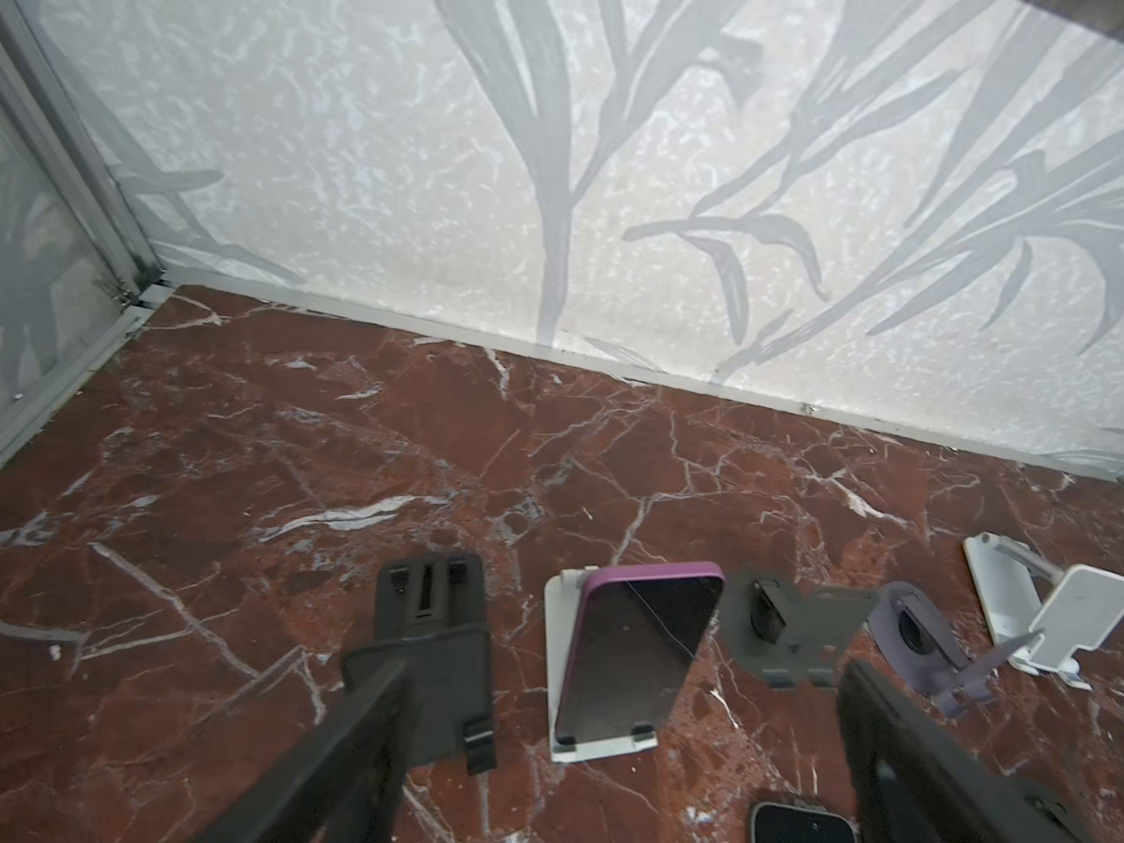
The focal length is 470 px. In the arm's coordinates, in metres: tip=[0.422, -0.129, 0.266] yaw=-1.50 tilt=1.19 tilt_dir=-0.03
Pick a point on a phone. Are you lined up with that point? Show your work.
Phone: at (646, 607)
Going straight down, the gripper lands at: (514, 804)
Offset right in the image ≈ 0.041 m
Offset up in the image ≈ 0.061 m
Image right, in the arm's axes = (cos(yaw), sin(yaw)) = (cos(-1.50), sin(-1.50)) = (0.071, -0.997)
Image up, in the arm's axes = (-sin(yaw), cos(yaw)) = (0.997, 0.071)
Move = offset right · image right + offset up · image up = 0.041 · (0.071, -0.997) + 0.061 · (0.997, 0.071) = (0.064, -0.037) m
Goal = tip + move = (0.422, -0.129) + (0.064, -0.037) = (0.486, -0.166) m
Distance to move = √(0.064² + (-0.037)²) = 0.074 m
Lined up (within 0.02 m)? 0.074 ≥ 0.02, so no
